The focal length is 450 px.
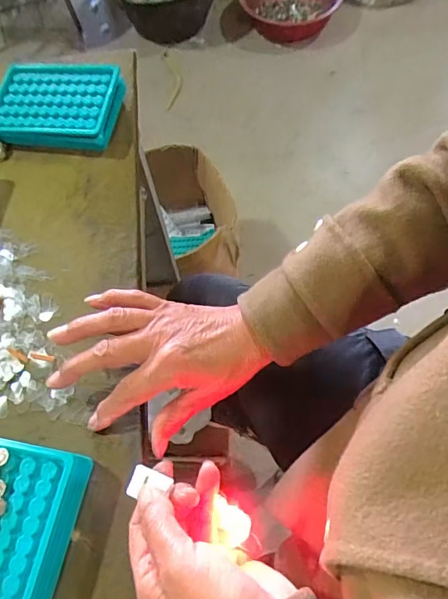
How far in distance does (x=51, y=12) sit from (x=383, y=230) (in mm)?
1761

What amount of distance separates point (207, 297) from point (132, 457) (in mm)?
194

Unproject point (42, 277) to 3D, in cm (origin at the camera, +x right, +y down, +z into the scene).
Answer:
(-16.4, -2.0, 41.0)

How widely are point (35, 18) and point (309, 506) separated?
178.3cm

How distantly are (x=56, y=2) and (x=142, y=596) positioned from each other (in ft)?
6.15

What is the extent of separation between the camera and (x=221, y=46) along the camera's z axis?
1610 millimetres

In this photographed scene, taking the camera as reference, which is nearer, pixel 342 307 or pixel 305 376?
pixel 342 307

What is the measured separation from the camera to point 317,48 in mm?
1573

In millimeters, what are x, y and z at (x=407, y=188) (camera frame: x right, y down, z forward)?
(132, -79, 327)

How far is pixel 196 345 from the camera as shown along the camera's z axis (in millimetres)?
327

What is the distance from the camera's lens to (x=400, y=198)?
1.072 ft

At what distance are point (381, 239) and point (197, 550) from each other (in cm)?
23.8

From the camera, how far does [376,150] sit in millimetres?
1364

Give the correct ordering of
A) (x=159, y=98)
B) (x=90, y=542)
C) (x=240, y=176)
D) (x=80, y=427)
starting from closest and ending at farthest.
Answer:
(x=90, y=542), (x=80, y=427), (x=240, y=176), (x=159, y=98)

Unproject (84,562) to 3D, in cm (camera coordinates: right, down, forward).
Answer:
(-9.6, 18.0, 30.8)

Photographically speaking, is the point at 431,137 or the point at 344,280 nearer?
the point at 344,280

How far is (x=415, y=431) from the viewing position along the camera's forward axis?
0.19 m

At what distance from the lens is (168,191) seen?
1.12m

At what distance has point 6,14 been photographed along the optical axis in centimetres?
167.1

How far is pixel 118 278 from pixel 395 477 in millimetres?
290

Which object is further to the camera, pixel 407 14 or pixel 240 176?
pixel 407 14

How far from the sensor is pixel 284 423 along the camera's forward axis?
465 millimetres

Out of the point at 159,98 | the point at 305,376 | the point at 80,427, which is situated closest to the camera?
the point at 80,427
